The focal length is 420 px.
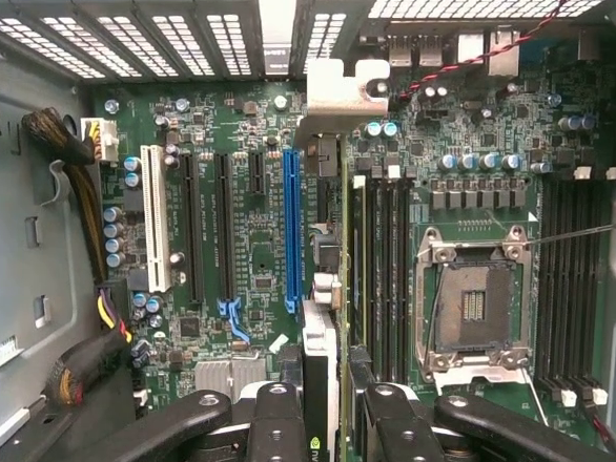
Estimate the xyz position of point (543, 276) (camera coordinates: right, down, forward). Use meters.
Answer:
(0.152, 0.030, 0.268)

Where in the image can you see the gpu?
(323,332)

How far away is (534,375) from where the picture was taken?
0.913 ft

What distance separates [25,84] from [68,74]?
0.106 ft

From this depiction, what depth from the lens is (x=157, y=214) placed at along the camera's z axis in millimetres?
239

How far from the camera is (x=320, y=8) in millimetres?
150

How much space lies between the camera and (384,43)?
23.4 centimetres

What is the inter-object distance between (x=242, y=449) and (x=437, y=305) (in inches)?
7.81

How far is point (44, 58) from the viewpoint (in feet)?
0.622

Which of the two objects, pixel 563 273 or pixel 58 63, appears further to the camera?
pixel 563 273

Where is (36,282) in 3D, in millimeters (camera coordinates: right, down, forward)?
(-129, 25, 192)

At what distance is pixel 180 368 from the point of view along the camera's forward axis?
0.260m

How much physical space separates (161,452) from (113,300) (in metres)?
0.168

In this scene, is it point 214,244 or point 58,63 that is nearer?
point 58,63

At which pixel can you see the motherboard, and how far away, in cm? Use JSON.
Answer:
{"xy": [257, 259], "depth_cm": 25.8}

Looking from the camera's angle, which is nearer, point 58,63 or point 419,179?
point 58,63

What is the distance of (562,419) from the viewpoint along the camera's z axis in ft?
0.933

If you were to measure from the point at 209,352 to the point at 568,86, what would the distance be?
0.925 ft

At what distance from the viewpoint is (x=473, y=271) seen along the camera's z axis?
0.873ft
